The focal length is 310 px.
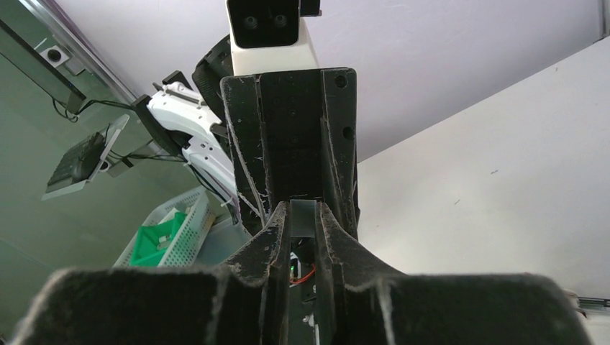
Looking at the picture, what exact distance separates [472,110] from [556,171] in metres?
0.260

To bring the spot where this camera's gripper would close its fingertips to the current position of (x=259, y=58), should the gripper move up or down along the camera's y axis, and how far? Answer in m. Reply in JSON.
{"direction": "up", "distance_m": 0.090}

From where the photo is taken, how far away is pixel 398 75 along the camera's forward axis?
2.420 ft

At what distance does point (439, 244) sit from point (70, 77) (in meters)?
0.869

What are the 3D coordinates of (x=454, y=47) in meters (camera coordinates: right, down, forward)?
(0.337, -0.288, 0.706)

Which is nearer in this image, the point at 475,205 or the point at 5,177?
the point at 475,205

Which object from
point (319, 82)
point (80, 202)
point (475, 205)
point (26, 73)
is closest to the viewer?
point (319, 82)

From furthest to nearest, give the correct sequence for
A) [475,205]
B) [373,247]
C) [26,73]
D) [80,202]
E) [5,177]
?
[80,202]
[5,177]
[26,73]
[373,247]
[475,205]

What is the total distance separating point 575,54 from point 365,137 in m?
0.478

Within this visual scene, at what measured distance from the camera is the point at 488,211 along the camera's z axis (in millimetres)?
495

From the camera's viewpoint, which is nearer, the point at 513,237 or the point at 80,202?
the point at 513,237

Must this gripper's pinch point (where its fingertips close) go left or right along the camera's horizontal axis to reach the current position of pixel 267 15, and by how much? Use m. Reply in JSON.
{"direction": "left", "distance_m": 0.022}

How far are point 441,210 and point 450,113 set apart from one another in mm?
354

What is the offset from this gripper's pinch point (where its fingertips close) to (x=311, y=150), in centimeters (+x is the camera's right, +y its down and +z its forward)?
(0.4, -3.2, 5.8)

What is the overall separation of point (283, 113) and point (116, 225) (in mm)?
1462

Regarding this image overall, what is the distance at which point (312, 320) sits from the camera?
20.55 inches

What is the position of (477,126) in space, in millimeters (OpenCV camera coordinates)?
(361, -98, 654)

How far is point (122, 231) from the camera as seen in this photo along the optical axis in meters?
1.385

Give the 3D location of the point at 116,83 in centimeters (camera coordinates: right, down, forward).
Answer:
(-44.8, -20.9, 71.9)

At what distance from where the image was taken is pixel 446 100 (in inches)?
30.51

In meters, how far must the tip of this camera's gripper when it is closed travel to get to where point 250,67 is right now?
0.103

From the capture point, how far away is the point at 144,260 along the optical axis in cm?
78.8

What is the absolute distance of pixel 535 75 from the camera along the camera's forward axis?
2.203 ft

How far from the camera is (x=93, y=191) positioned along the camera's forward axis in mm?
1265

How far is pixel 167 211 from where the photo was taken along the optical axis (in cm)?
101.9

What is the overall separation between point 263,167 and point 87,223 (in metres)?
1.491
